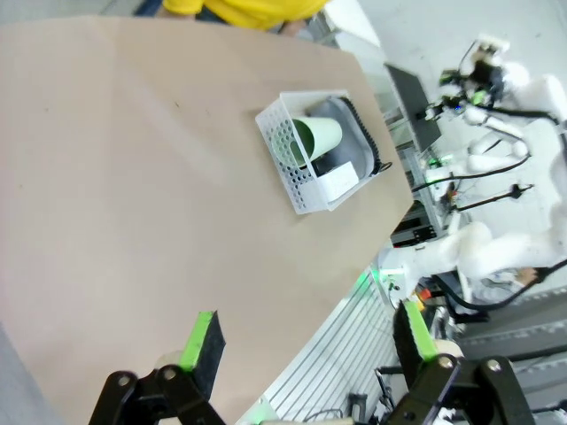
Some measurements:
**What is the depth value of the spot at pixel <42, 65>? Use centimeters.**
28.1 centimeters

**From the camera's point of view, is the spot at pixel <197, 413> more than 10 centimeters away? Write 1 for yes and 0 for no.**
0

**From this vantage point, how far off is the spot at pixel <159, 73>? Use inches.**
16.4 inches

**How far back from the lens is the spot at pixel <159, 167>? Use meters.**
0.390 meters

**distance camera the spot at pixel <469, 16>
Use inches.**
89.4 inches

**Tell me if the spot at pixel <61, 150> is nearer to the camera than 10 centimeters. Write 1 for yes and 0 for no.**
0

